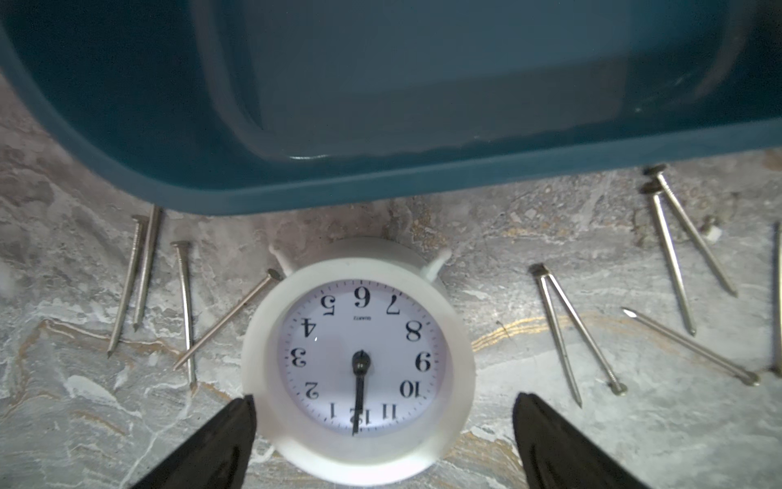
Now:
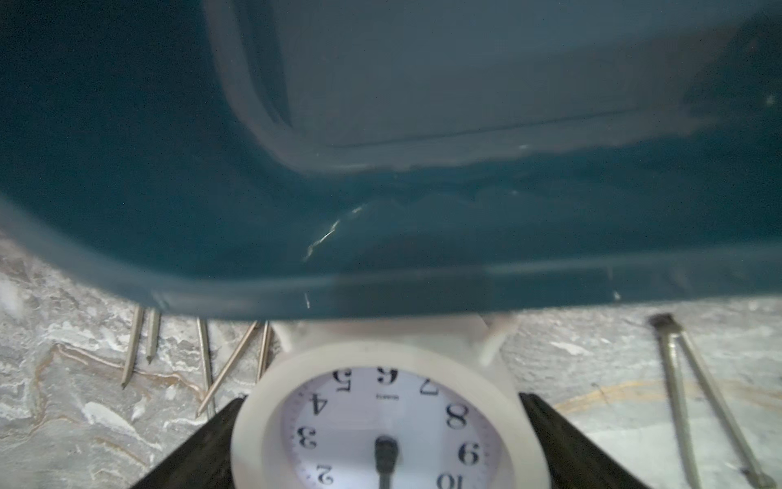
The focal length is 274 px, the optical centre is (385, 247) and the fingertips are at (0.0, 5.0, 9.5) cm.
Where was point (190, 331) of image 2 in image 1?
[174, 300]
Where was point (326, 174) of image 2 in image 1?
[290, 164]
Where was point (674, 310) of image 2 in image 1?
[545, 261]
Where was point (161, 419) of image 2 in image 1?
[143, 386]
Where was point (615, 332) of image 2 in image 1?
[507, 280]
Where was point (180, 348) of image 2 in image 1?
[164, 316]
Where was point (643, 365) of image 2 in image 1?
[530, 304]
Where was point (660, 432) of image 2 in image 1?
[548, 358]
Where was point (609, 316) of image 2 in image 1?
[502, 267]
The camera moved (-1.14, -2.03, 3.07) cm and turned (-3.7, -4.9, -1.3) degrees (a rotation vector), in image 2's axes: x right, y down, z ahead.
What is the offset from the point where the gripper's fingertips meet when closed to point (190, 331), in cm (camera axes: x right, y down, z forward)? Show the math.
Same point in image 1: (174, 300)
Lens distortion: small
With the camera's turn undone = (174, 300) rotated by (3.7, 4.9, 1.3) degrees = (210, 275)
Shift in y = 275 - 331 = -56 px
Pixels from centre = 275 - 247 = 28 px
Depth = (focal length * move down - pixels from centre * move ahead) / shift = (274 * (-2.03) - 28 * 3.07) / (-56) = (-556.22 - 85.96) / (-56) = -642.18 / (-56) = 11.5 cm
Right of the camera ≈ -8.2 cm
Down from the camera ≈ 3.3 cm
From the fingertips = (right, down, depth) - fingertips = (-8.2, 3.3, 11.5) - (0.0, 5.0, 9.5) = (-8.2, -1.7, 2.0) cm
Between the fingers? no
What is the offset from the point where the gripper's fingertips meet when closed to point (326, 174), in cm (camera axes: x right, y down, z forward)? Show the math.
Same point in image 1: (290, 164)
Lens distortion: small
With the camera's turn undone = (290, 164) rotated by (3.7, 4.9, 1.3) degrees = (316, 145)
Shift in y = 145 - 174 = -29 px
Pixels from centre = 145 - 247 = -102 px
Depth = (focal length * move down - pixels from centre * move ahead) / shift = (274 * (-2.03) - (-102) * 3.07) / (-29) = (-556.22 - (-313.14)) / (-29) = -243.08 / (-29) = 8.4 cm
Right of the camera = (x - centre x) * depth / focal length = (326 - 385) * 8.4 / 274 = -1.8 cm
Down from the camera = (y - centre y) * depth / focal length = (174 - 247) * 8.4 / 274 = -2.2 cm
From the fingertips = (right, down, depth) - fingertips = (-1.8, -2.2, 8.4) - (0.0, 5.0, 9.5) = (-1.8, -7.2, -1.1) cm
Between the fingers? no
